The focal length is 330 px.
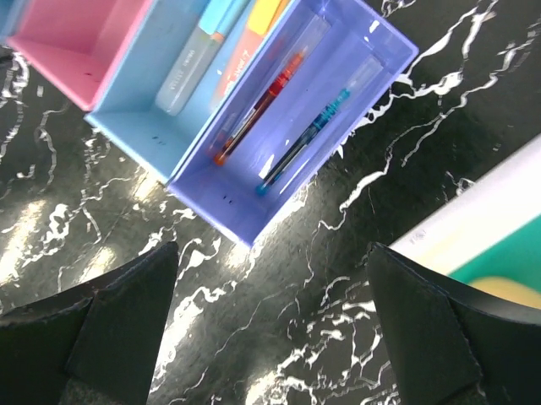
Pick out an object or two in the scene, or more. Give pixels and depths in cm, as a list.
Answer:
- red pen [258,105]: 27.0 cm
- purple bin [245,195]: 29.4 cm
- green book [507,261]: 27.2 cm
- blue pen [308,139]: 27.1 cm

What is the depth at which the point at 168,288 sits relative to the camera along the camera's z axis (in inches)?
5.36

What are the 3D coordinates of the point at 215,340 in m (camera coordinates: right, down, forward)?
(-0.063, 0.147, 0.361)

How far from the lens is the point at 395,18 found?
0.805 ft

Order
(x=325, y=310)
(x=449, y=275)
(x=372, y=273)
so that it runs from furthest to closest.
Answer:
(x=325, y=310) → (x=449, y=275) → (x=372, y=273)

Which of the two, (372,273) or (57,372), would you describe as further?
(372,273)

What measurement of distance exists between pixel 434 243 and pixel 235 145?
18.9 cm

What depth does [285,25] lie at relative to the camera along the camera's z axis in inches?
7.81

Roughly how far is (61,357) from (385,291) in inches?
4.03

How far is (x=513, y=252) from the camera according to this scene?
26.9 cm

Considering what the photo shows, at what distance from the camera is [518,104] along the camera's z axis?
246 mm

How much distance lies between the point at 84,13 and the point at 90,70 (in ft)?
0.138

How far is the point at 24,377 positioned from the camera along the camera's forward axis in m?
0.060

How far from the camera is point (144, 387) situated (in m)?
0.111

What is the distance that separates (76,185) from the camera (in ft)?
1.114

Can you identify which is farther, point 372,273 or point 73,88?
point 73,88

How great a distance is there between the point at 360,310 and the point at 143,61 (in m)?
0.283

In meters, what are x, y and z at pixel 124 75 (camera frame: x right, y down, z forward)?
(-0.105, -0.092, 0.232)
